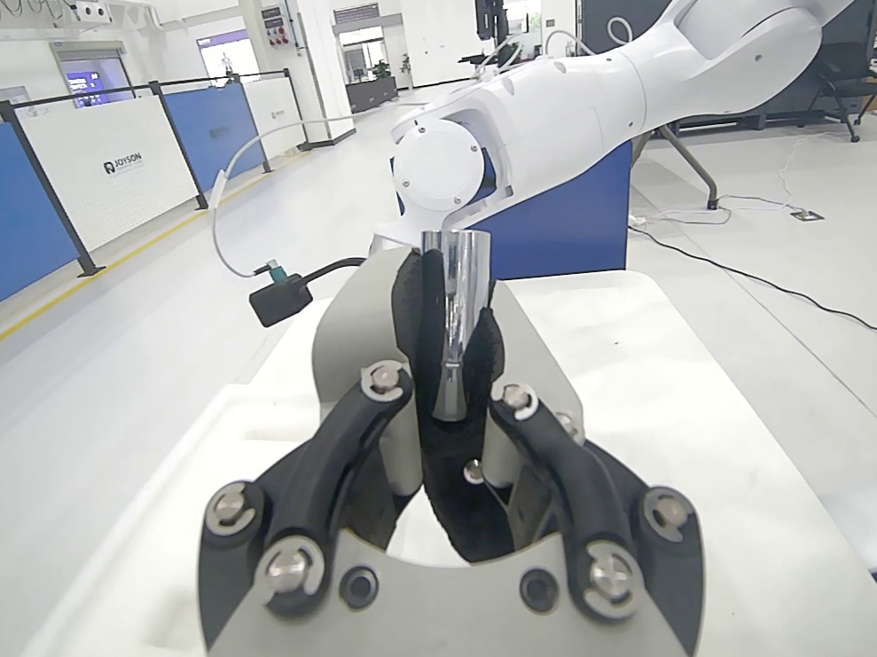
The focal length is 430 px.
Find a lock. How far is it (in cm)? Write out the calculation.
Position in the image: (459, 285)
Edges: (455, 229), (459, 419)
Span in the image = sqrt((459 - 455)^2 + (419 - 229)^2) = 190 px
Real span ≈ 4.9 cm
Distance = focal length * real span / span in the image = 430 * 4.9 / 190 = 11.1 cm
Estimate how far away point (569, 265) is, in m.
0.788
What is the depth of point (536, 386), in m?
0.093
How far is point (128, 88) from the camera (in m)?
3.403
